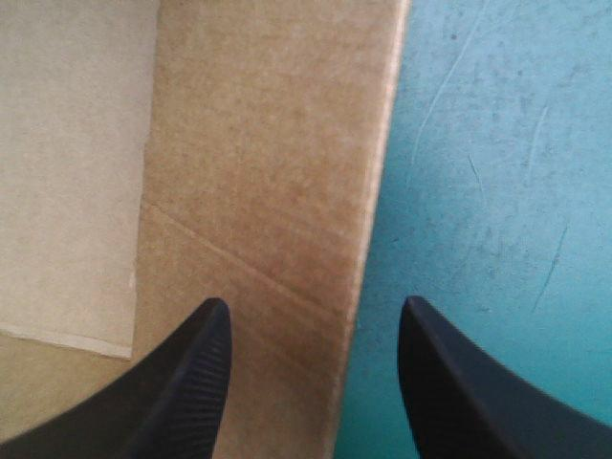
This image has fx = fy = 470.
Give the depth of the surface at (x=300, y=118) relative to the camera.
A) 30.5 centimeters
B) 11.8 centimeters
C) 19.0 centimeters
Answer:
B) 11.8 centimeters
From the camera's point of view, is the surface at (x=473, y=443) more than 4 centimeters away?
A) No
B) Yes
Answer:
B) Yes
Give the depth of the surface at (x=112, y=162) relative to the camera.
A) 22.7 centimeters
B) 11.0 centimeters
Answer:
A) 22.7 centimeters
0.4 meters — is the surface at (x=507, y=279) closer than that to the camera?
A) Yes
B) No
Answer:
A) Yes
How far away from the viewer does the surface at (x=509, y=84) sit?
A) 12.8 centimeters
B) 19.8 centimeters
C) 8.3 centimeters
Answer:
B) 19.8 centimeters
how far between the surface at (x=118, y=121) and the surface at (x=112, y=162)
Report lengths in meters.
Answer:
0.019 meters
